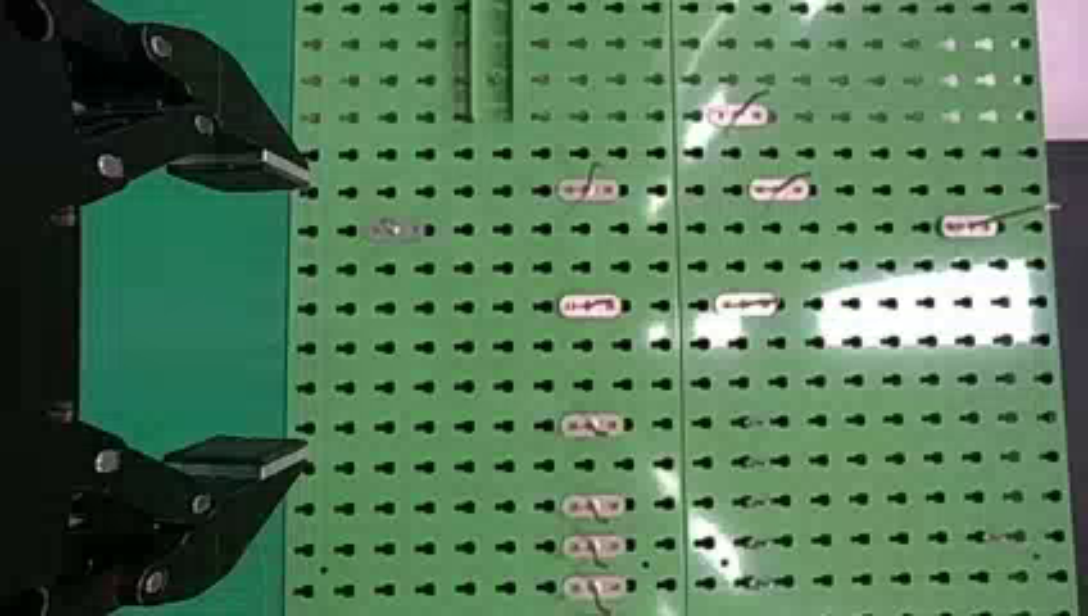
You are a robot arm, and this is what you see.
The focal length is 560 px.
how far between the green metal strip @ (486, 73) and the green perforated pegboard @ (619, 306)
360 mm
